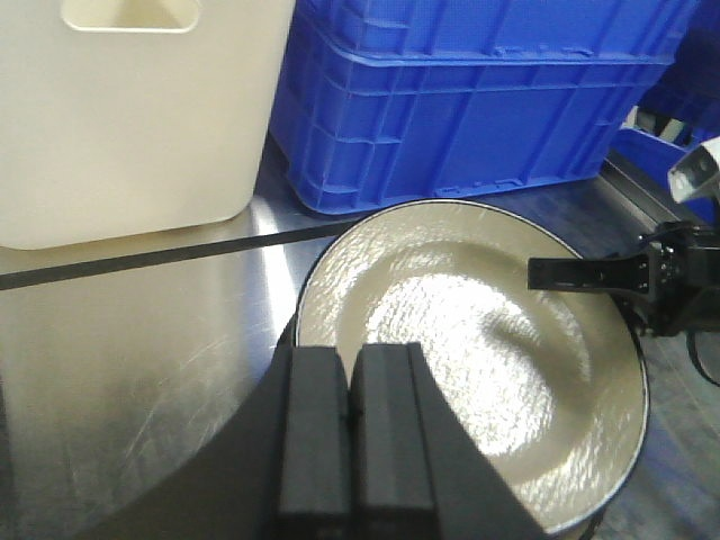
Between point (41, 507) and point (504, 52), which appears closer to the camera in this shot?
point (41, 507)

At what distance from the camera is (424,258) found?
378mm

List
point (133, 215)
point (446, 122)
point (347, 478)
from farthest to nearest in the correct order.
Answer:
point (446, 122)
point (133, 215)
point (347, 478)

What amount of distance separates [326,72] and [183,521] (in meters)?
0.429

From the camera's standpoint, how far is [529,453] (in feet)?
1.072

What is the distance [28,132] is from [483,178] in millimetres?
433

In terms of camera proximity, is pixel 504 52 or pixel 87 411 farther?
pixel 504 52

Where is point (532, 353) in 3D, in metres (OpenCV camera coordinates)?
(0.123, 0.071, 0.370)

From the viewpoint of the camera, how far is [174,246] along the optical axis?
0.467 metres

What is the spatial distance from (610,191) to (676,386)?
0.293 metres

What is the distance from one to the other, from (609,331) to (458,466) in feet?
1.069

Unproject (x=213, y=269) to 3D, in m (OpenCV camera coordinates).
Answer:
(-0.111, 0.019, 0.459)

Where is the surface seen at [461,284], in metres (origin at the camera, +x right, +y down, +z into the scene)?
(0.079, 0.026, 0.380)

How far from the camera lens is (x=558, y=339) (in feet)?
1.228

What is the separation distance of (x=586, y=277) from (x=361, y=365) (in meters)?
0.286

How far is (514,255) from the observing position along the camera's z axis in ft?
1.292

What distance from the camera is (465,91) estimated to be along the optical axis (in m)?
0.497

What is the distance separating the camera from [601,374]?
356 mm

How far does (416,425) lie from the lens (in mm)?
86

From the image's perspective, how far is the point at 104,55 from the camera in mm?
326

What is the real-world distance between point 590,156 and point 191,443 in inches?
21.81

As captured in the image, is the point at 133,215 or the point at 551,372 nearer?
the point at 551,372

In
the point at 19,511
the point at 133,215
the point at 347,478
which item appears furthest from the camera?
the point at 133,215
